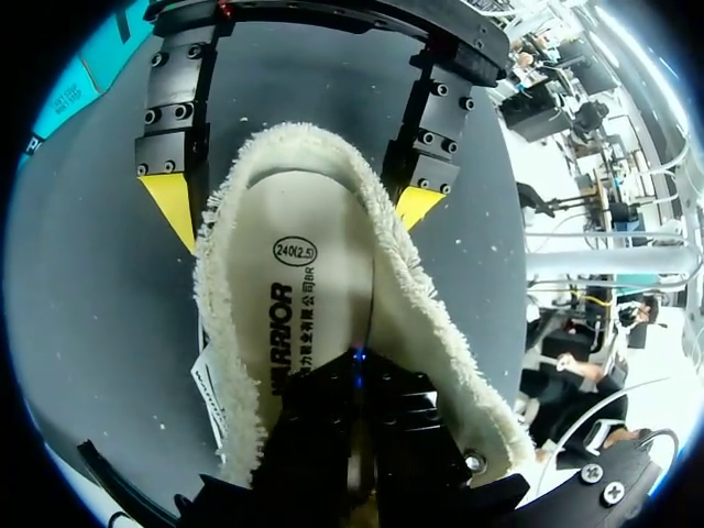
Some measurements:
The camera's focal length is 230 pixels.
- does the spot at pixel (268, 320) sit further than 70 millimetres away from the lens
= Yes.
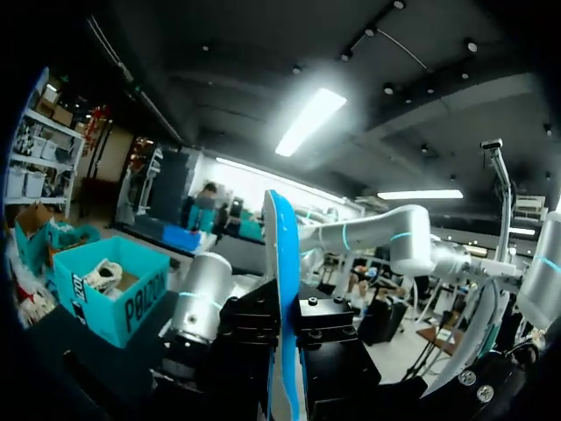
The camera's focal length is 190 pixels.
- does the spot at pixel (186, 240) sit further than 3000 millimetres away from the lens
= No.
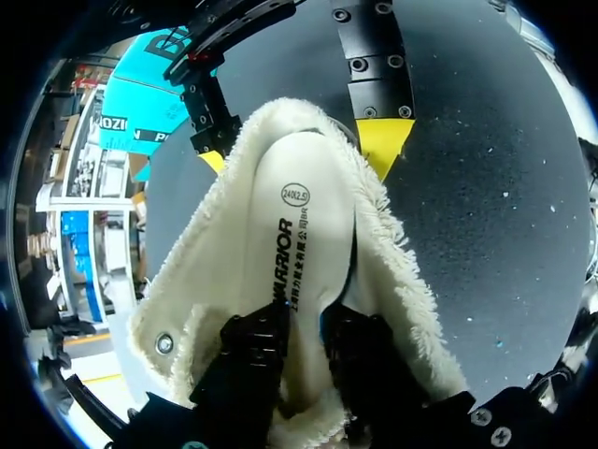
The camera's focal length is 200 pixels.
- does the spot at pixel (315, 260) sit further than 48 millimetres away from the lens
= Yes.
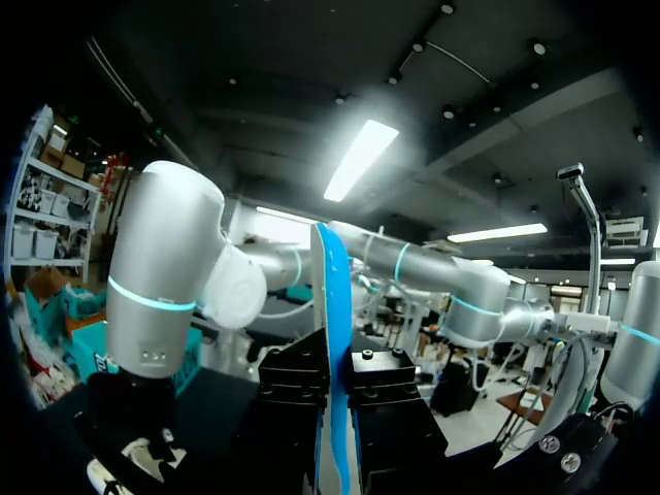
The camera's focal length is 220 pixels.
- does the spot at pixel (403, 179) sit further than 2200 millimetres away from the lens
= Yes.
